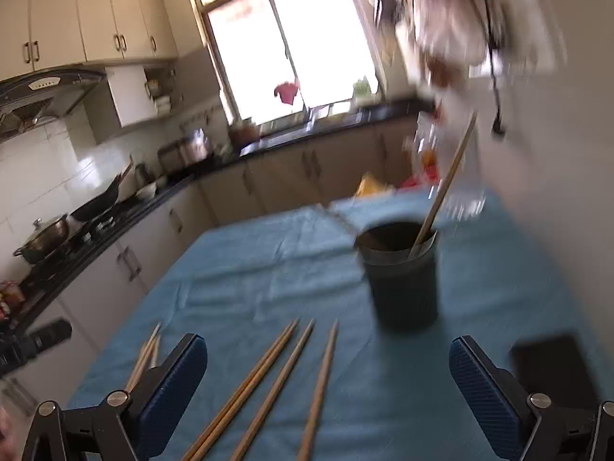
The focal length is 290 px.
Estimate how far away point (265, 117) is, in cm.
201.9
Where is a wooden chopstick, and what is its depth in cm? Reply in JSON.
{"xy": [283, 375], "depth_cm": 28.3}
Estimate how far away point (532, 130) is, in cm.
44.3
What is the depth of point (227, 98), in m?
1.926
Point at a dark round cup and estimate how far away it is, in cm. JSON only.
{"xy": [403, 282], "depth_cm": 25.6}
